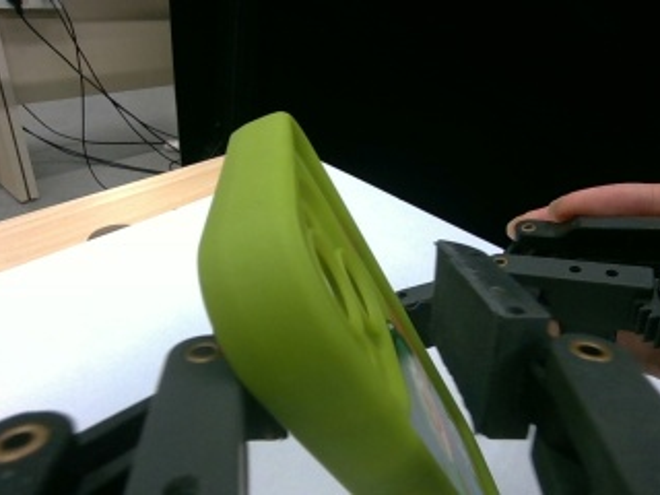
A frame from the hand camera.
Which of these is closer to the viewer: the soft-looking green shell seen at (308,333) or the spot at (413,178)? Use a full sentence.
In the comparison between the soft-looking green shell seen at (308,333) and the spot at (413,178), the closer to the camera is the soft-looking green shell seen at (308,333).
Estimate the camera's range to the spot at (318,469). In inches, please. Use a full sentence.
The camera is separated from the spot at (318,469) by 9.2 inches.
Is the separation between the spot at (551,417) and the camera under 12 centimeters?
Yes.
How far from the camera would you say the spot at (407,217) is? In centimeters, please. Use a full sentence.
Seen from the camera, the spot at (407,217) lies at a depth of 45.9 centimeters.
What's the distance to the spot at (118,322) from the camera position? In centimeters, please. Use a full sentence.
Seen from the camera, the spot at (118,322) lies at a depth of 29.1 centimeters.
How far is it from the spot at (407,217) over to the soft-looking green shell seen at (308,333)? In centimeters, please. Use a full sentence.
Measured in 3D, the distance from the spot at (407,217) to the soft-looking green shell seen at (308,333) is 41.4 centimeters.
